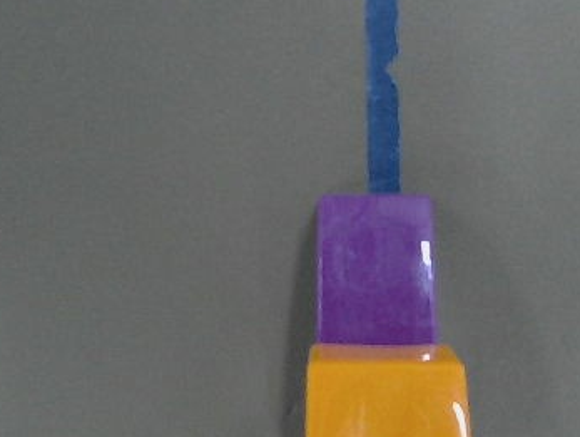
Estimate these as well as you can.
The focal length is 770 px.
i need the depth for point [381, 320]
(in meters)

0.207 m

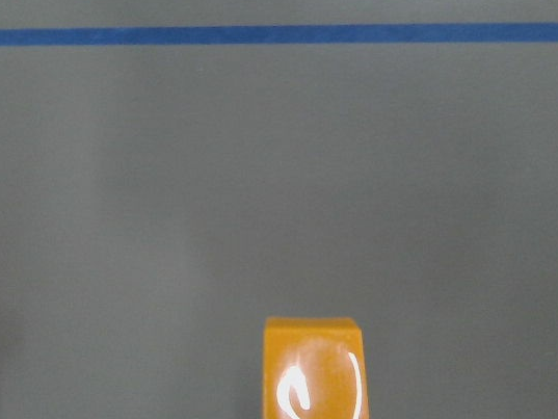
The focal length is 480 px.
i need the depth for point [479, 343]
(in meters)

0.257 m

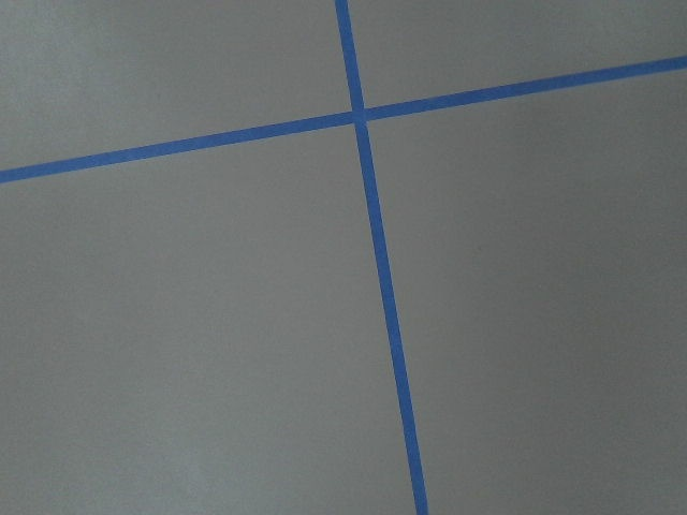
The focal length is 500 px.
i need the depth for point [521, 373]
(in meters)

0.402 m

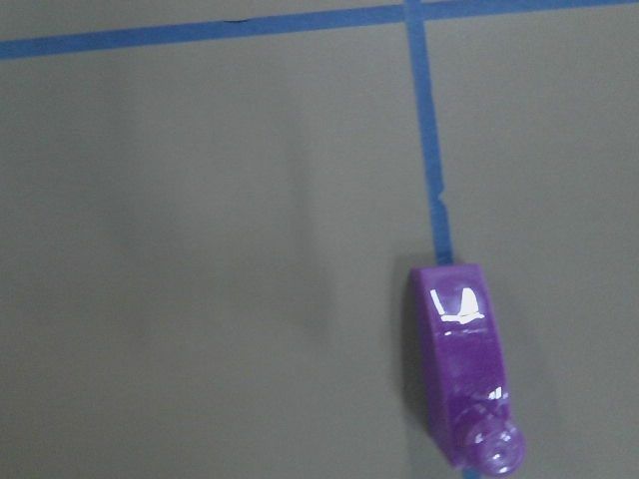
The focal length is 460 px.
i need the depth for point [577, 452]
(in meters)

0.274 m

